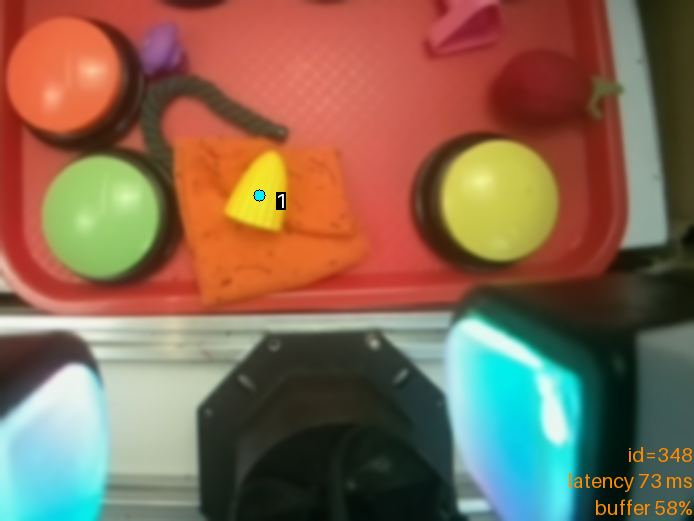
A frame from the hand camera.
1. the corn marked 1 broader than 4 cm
no
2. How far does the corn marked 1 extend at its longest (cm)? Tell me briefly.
At its longest, the corn marked 1 measures roughly 4.4 cm.
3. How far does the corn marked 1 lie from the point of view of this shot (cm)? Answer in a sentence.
Judging by eye, the corn marked 1 is 24.7 cm from the camera.
